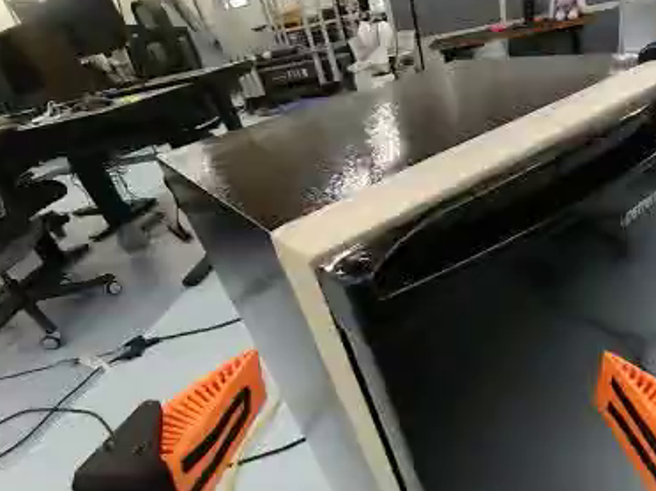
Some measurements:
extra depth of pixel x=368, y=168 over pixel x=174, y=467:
16.2cm
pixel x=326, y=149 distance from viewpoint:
36.3cm
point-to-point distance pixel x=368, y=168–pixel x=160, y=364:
154.3cm
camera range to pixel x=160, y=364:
163.0cm
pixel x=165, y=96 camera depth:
194.2cm
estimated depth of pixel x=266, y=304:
35.2cm
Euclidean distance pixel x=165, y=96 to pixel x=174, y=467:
201.5cm
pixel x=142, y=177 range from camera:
419.9cm
